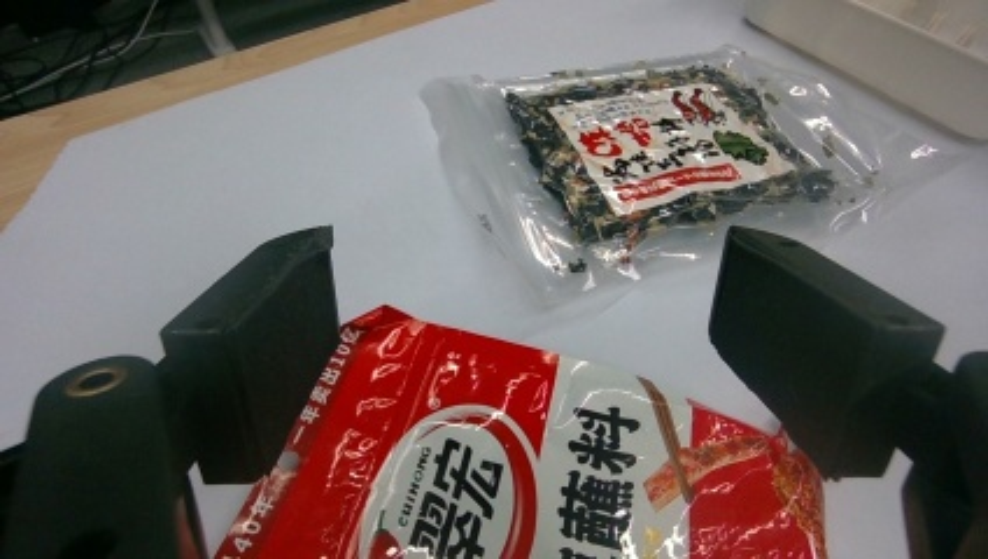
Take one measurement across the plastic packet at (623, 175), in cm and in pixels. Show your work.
True span: about 28.5 cm
Edges: (456, 194), (922, 143)
Span in pixels = sqrt((922 - 456)^2 + (194 - 143)^2) = 469 px
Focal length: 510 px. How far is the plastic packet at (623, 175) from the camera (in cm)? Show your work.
Depth = focal length * true span / span in pixels = 510 * 28.5 / 469 = 31.0 cm
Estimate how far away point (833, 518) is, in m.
0.201
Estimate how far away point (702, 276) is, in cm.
26.9
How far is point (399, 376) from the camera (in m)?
0.221
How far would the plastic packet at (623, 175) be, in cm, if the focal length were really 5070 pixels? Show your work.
Depth = focal length * true span / span in pixels = 5070 * 28.5 / 469 = 308.1 cm
